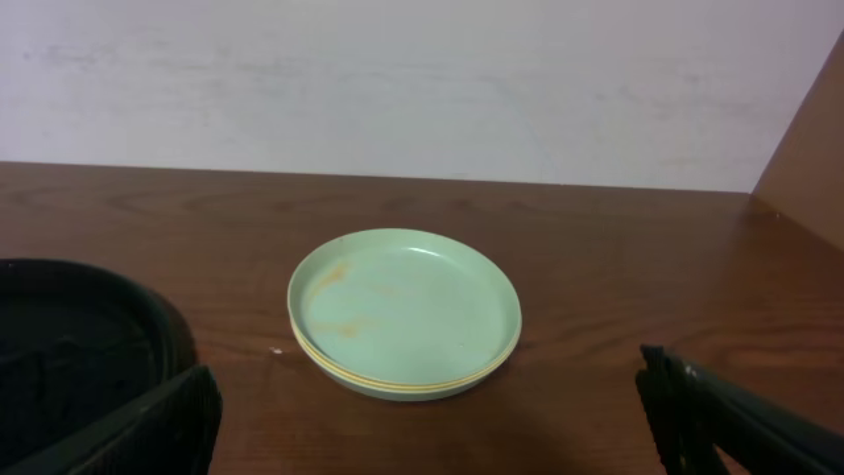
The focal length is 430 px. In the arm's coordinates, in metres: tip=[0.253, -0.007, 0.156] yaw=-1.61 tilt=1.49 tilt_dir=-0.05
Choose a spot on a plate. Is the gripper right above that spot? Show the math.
Plate: pixel (402, 302)
Spot straight below the gripper: below the picture
Gap right in the picture ≈ -0.005 m
Gap up in the picture ≈ 0.221 m
Picture right, in the arm's axes = (cos(yaw), sin(yaw)) = (cos(-1.61), sin(-1.61)) = (-0.039, -0.999)
Picture up, in the arm's axes = (-sin(yaw), cos(yaw)) = (0.999, -0.039)
Move = gap right × picture right + gap up × picture up = -0.005 × (-0.039, -0.999) + 0.221 × (0.999, -0.039) = (0.221, -0.004) m
New position = tip + move = (0.253, -0.007) + (0.221, -0.004) = (0.474, -0.011) m
Distance to move = √(0.221² + (-0.004)²) = 0.221 m
Lined up (within 0.02 m)? 0.221 ≥ 0.02, so no
